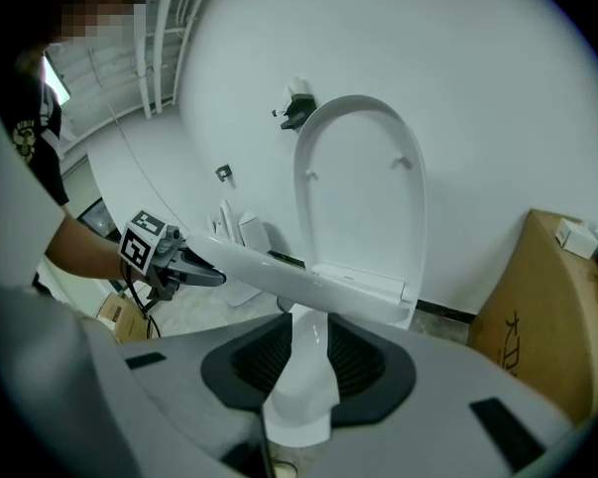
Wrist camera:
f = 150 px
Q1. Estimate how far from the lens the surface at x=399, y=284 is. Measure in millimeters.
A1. 373mm

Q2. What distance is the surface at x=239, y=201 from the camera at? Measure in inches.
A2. 64.9in

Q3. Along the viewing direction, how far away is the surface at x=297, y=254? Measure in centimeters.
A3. 135.4cm

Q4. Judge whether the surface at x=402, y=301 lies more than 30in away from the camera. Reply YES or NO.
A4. NO

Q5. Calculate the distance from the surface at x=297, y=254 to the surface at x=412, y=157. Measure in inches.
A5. 46.5in

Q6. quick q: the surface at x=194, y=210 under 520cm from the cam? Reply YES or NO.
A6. YES

